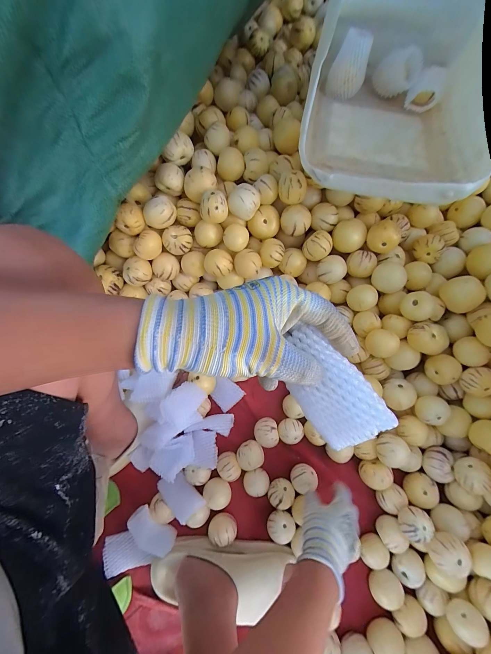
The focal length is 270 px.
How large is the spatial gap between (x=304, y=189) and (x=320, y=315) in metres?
0.398

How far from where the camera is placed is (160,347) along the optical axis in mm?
164

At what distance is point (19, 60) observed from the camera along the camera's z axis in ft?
1.091

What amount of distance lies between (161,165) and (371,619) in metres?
0.941

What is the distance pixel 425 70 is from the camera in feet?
1.708

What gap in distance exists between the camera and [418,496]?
1.701 ft

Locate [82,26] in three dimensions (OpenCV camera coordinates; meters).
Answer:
(-0.179, -0.330, 0.292)

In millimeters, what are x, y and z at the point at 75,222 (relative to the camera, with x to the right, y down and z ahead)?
(-290, -179, 454)

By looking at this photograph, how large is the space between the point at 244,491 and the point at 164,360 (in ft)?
1.668

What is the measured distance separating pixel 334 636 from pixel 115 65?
3.170 ft

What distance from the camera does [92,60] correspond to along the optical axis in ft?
1.117

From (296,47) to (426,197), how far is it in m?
0.628

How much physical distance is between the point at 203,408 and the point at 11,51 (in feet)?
1.976

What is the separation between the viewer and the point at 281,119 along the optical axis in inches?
22.08

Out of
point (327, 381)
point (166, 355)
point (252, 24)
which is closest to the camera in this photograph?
point (166, 355)

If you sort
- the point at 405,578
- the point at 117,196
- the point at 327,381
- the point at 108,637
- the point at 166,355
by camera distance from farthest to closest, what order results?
the point at 405,578 > the point at 117,196 > the point at 108,637 > the point at 327,381 > the point at 166,355

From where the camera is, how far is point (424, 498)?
514 millimetres

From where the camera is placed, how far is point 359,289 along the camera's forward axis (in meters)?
0.524

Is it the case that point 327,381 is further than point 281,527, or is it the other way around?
point 281,527

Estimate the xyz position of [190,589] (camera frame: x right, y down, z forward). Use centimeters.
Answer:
(-9.1, 43.8, 44.3)

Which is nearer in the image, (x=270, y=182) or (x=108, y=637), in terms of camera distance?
(x=108, y=637)

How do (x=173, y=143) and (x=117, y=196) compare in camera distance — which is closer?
(x=117, y=196)

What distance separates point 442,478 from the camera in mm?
506
